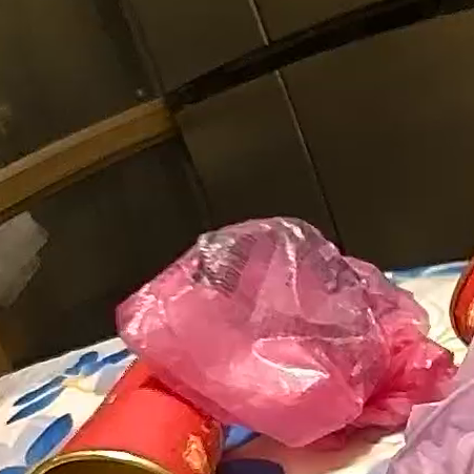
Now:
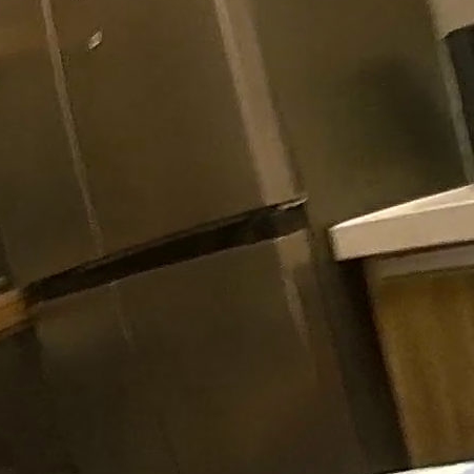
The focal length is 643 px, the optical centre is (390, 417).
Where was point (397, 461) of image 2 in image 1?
out of view
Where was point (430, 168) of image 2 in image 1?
out of view
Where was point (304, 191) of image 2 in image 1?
out of view
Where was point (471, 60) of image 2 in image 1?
out of view
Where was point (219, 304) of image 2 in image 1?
[408, 83]
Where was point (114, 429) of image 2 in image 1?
hidden
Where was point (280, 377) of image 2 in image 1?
out of view
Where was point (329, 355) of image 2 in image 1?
out of view
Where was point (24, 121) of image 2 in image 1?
out of view
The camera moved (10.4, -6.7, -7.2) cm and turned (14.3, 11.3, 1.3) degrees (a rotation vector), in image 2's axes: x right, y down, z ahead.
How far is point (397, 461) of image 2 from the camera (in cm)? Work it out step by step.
Same point in image 1: out of view, so can't triangulate
Estimated depth ≈ 101.1 cm
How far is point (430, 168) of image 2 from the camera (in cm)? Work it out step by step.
Same point in image 1: out of view, so can't triangulate
Estimated depth ≈ 113.7 cm
